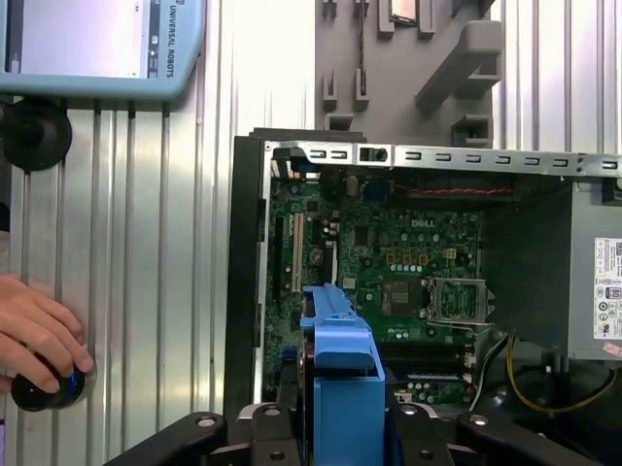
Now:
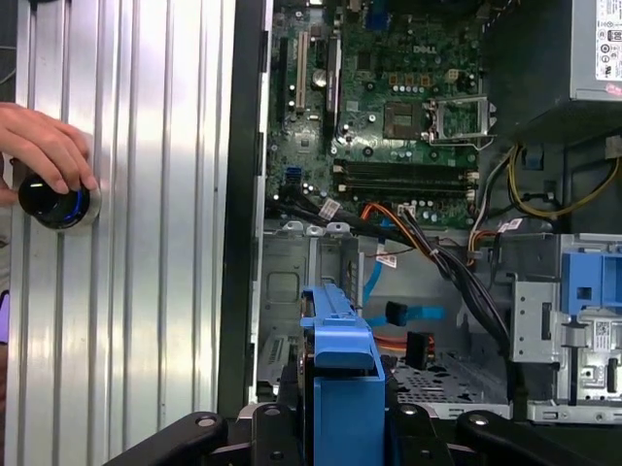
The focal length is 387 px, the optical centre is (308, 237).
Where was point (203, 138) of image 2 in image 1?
[198, 309]
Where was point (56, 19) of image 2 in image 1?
[50, 187]
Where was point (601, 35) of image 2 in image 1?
[599, 293]
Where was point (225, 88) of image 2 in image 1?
[221, 258]
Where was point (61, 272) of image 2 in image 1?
[56, 444]
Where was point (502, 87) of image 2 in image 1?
[501, 278]
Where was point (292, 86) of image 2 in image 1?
[288, 266]
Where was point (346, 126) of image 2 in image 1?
hidden
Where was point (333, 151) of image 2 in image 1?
hidden
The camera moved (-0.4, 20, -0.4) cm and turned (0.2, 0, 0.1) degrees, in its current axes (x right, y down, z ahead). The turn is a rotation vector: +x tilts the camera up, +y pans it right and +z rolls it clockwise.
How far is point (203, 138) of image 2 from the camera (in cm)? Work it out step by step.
In image 1: (198, 309)
Lens distortion: small
With the camera's turn undone = (198, 309) rotated by (-0.2, 0, -0.1) degrees = (198, 311)
Disparity in y = 311 - 138 = 173 px
Pixels from centre = 311 - 237 = 74 px
Depth = (focal length * move down - pixels from centre * move ahead) / disparity = (387 * 20 - 74 * (-0.4)) / 173 = (7740 - (-29.6)) / 173 = 7769.6 / 173 = 44.9 cm
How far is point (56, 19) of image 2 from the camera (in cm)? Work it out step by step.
In image 1: (50, 187)
Lens distortion: small
With the camera's turn undone = (50, 187) rotated by (-0.2, 0, -0.1) degrees = (50, 189)
Disparity in y = 189 - 19 = 170 px
Pixels from centre = 189 - 237 = -48 px
Depth = (focal length * move down - pixels from centre * move ahead) / disparity = (387 * 20 - (-48) * (-0.4)) / 170 = (7740 - 19.2) / 170 = 7720.8 / 170 = 45.4 cm
